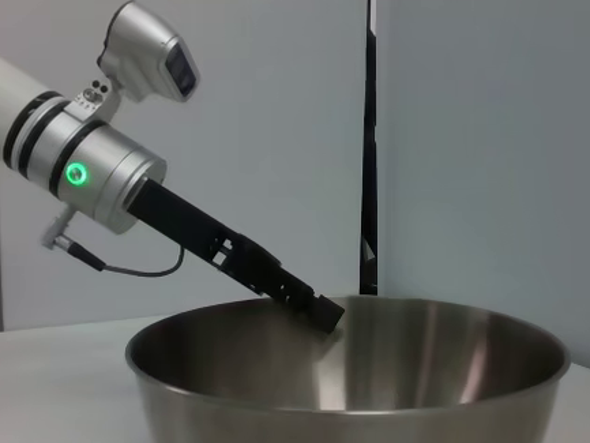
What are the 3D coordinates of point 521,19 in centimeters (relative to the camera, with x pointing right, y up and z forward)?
(20.8, 18.6, 76.0)

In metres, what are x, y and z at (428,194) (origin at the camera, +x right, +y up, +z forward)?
(0.149, 0.030, 0.913)

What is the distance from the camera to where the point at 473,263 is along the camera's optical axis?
846 mm

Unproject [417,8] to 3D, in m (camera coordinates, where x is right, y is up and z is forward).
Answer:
(0.135, 0.235, 0.913)

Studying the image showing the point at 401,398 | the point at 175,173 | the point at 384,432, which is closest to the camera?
the point at 384,432

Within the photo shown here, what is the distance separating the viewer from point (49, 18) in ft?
2.60

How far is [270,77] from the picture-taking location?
2.974ft

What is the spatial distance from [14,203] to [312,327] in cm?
40.2

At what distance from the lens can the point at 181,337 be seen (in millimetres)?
471

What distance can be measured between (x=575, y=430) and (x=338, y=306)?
0.19m

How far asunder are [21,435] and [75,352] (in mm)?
203

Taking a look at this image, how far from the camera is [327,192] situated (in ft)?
3.16

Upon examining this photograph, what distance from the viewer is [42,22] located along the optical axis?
78.9 cm

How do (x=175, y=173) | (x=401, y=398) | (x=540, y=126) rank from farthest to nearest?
(x=175, y=173), (x=540, y=126), (x=401, y=398)

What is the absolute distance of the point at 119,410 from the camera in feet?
1.94

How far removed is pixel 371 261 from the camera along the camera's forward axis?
101.4 cm

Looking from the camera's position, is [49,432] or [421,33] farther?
[421,33]

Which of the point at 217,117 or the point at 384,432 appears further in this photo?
the point at 217,117

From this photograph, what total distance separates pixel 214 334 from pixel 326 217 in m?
0.49

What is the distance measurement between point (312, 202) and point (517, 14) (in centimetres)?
31.5

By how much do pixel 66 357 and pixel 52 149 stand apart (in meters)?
0.29

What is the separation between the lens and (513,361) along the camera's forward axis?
17.64 inches

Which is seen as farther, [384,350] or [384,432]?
[384,350]
